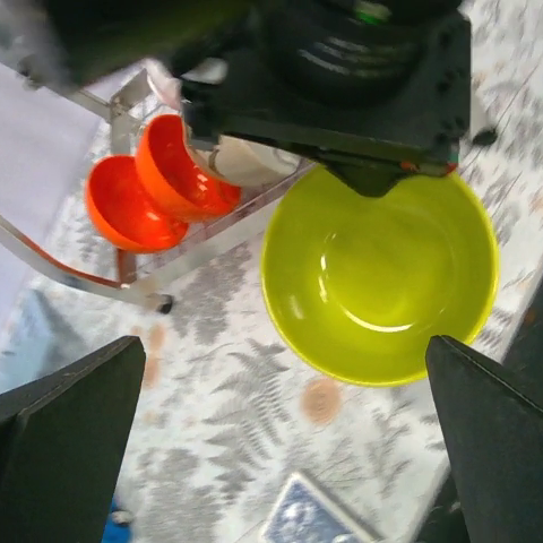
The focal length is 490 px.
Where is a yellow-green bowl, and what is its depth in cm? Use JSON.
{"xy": [381, 266], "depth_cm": 27.1}
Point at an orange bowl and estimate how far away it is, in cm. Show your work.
Location: (135, 226)
Opposite edges: (94, 167), (161, 250)
Apparent size = √((161 - 94)² + (250 - 167)²) = 107 px
Actual size ≈ 10.5 cm
Distance = focal length × actual size / apparent size = 490 × 10.5 / 107 = 48.1 cm
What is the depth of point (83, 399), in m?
0.10
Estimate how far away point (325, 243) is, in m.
0.27
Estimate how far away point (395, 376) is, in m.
0.23
